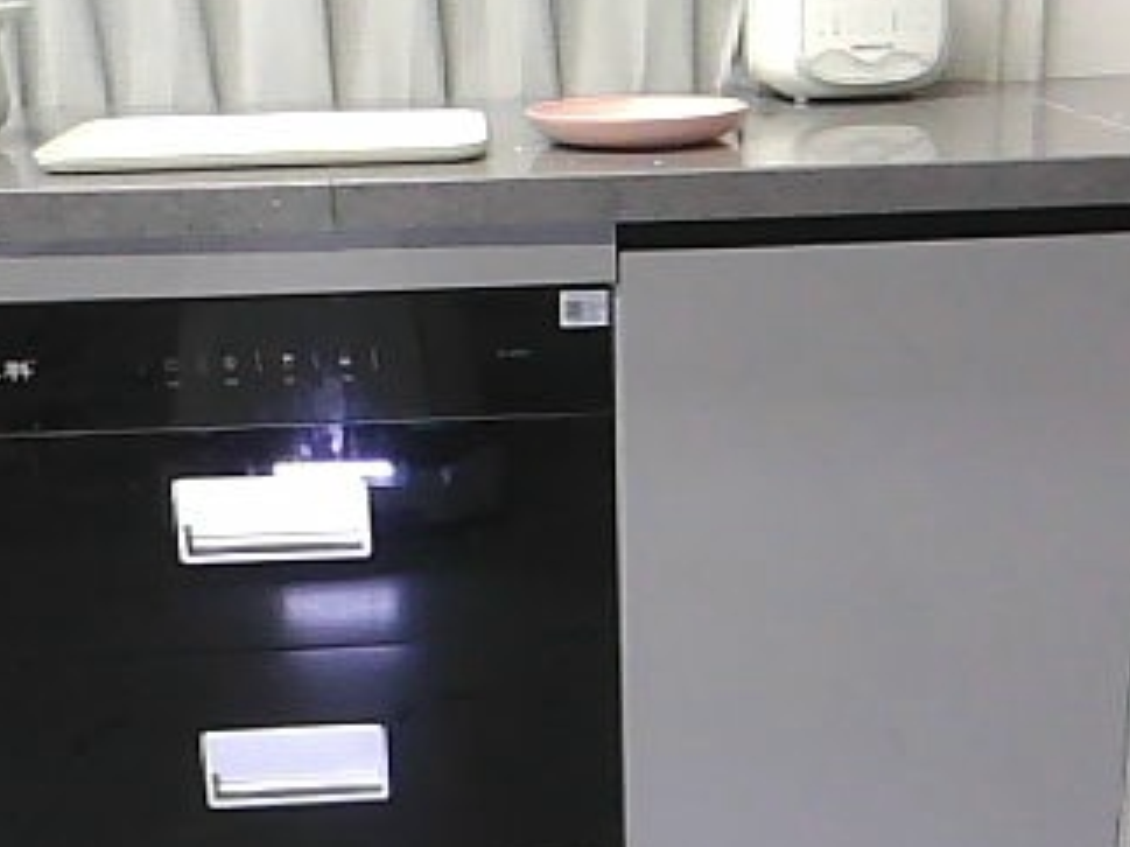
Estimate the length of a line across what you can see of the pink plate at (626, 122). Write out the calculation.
Physical span ~ 17.8 cm
Edges: (533, 122), (739, 122)
Apparent span = 739 - 533 = 206 px
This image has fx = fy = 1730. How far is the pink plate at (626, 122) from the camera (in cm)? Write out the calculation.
Depth = focal length * physical span / apparent span = 1730 * 17.8 / 206 = 149.5 cm
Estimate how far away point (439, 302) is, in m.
1.41
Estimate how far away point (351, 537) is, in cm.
148.8
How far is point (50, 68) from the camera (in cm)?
192.7
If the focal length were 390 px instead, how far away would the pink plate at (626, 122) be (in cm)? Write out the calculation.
Depth = focal length * physical span / apparent span = 390 * 17.8 / 206 = 33.7 cm
